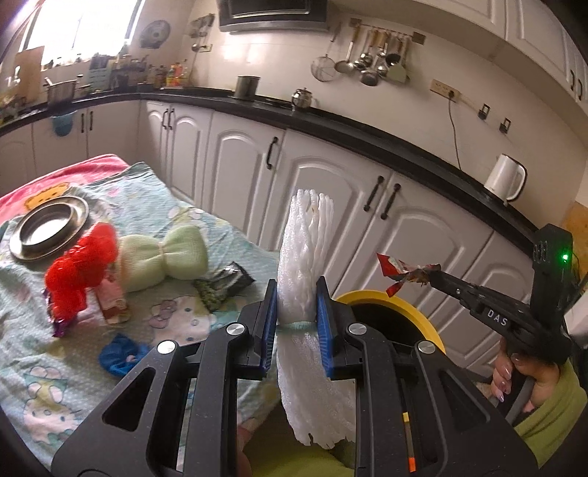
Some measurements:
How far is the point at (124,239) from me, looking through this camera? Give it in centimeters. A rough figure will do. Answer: About 25 cm.
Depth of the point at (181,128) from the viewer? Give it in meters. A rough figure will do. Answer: About 1.00 m.
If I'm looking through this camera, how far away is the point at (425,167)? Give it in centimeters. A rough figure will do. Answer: About 57 cm.
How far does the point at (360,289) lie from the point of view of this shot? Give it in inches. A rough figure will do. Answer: About 33 in.
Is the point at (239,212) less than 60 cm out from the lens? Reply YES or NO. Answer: NO.
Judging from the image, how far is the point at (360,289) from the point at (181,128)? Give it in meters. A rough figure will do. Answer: About 1.17 m.
